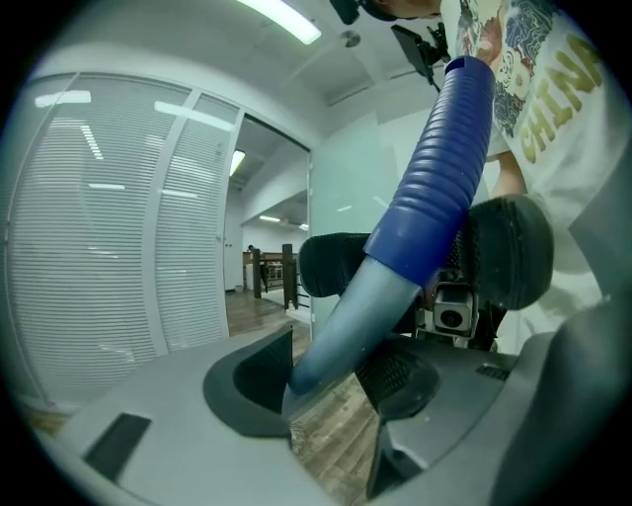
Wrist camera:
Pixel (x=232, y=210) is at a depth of 4.41 metres.
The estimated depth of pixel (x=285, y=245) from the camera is 2.78 metres.
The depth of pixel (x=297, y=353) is 1.41 metres.
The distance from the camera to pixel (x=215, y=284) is 0.89 metres.
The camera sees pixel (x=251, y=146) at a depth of 2.88 metres.
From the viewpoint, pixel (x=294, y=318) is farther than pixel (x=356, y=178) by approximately 1.14 metres.
